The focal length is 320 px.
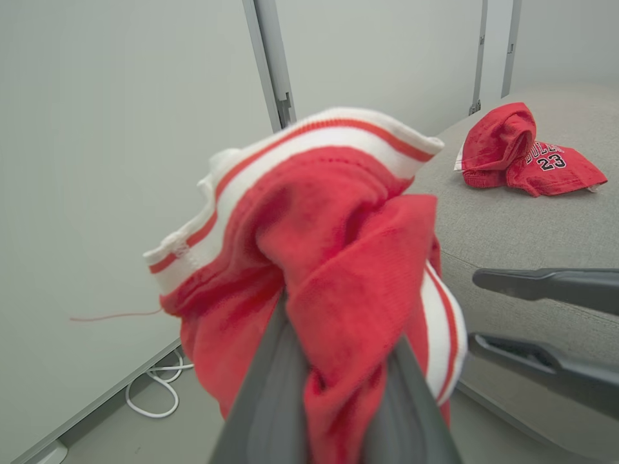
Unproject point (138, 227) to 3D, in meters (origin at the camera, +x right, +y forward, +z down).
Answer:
(-0.317, 0.617, -0.010)

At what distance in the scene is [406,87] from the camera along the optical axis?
1031mm

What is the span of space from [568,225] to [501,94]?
1.27 m

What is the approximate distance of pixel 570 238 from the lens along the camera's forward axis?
0.37 meters

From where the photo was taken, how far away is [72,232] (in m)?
0.55

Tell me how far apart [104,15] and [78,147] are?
0.665ft

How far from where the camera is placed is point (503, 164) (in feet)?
1.46

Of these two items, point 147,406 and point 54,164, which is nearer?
point 54,164

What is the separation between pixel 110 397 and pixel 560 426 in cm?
87.2

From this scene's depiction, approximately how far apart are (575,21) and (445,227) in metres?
1.19

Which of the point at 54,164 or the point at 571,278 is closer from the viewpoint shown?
the point at 571,278

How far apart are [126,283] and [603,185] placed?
0.84 metres

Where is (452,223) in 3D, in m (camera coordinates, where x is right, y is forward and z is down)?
(0.215, 0.455, -0.012)

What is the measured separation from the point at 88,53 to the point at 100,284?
0.39 meters

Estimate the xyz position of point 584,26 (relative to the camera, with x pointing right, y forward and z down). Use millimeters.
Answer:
(975, 972, -733)

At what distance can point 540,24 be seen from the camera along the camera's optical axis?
1084mm

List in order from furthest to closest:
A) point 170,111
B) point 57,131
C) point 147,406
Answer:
point 147,406, point 170,111, point 57,131

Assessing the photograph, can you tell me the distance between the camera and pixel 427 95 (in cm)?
113.0

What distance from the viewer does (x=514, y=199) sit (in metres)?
0.45

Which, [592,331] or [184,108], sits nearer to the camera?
[592,331]

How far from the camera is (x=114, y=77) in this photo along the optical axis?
0.51 metres

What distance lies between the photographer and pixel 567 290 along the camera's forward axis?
0.13 meters

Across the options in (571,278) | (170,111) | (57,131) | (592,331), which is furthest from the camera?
(170,111)
